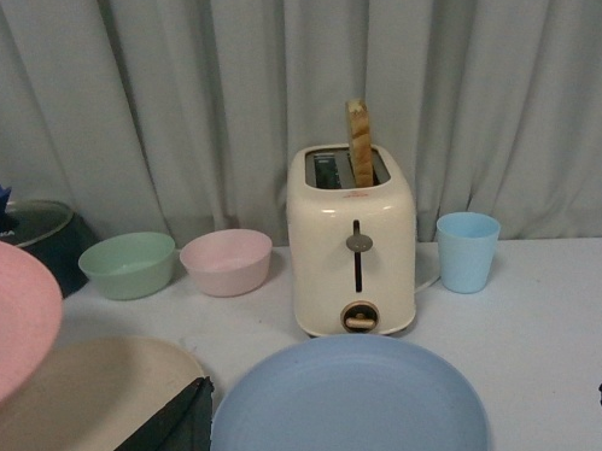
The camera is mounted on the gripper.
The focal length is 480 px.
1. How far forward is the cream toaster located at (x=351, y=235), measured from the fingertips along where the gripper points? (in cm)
33.9
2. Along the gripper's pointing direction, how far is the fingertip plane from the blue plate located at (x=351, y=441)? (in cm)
20.3
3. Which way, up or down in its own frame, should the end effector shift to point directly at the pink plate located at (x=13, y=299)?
down
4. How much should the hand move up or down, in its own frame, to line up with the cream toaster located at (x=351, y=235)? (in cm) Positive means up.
-13.0
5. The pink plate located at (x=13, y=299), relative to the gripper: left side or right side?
left
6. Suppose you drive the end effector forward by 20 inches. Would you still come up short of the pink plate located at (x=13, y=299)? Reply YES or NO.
NO
